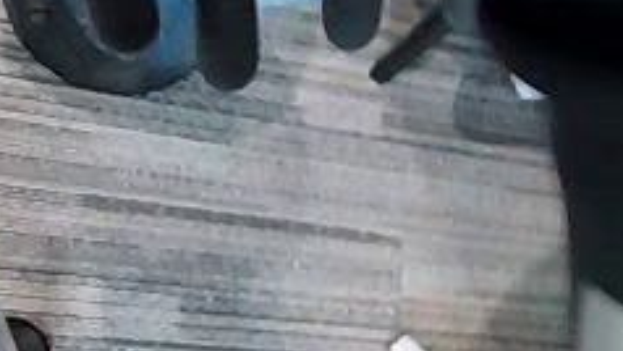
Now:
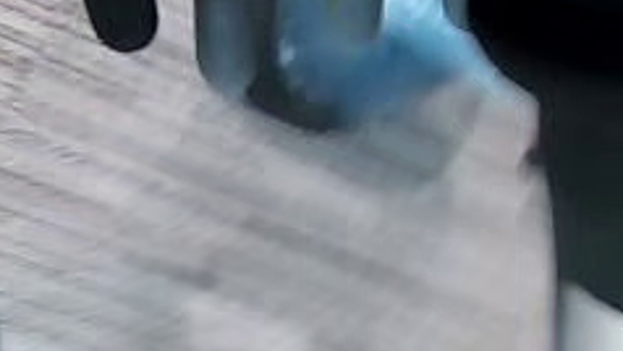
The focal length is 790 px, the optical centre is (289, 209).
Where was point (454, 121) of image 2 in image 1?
[289, 46]
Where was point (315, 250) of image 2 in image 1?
[167, 214]
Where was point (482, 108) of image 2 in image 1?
[318, 26]
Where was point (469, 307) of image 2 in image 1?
[347, 232]
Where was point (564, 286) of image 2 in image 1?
on the gripper
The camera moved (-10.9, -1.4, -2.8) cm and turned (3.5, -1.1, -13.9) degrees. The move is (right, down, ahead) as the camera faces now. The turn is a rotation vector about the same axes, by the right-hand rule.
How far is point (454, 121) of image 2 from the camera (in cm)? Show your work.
Match in image 1: (289, 46)
Lens distortion: small
Without the rotation = (289, 46) rotated by (-3.5, 1.1, 13.9) degrees = (337, 102)
Parallax in x = 337 − 454 = -117 px
Pixels from centre = 337 − 289 = 48 px
Depth = (focal length × move right − pixels from centre × move ahead) ÷ parallax = (790 × (-10.9) − 48 × (-2.8)) ÷ (-117) = (-8611 − (-134.4)) ÷ (-117) = -8476.6 ÷ (-117) = 72.4 cm
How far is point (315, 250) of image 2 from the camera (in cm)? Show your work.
Match in image 1: (167, 214)
Lens distortion: small
Without the rotation = (167, 214) rotated by (-3.5, 1.1, 13.9) degrees = (179, 234)
Parallax in x = 179 − 315 = -136 px
Pixels from centre = 179 − 289 = -110 px
Depth = (focal length × move right − pixels from centre × move ahead) ÷ parallax = (790 × (-10.9) − (-110) × (-2.8)) ÷ (-136) = (-8611 − 308) ÷ (-136) = -8919 ÷ (-136) = 65.6 cm
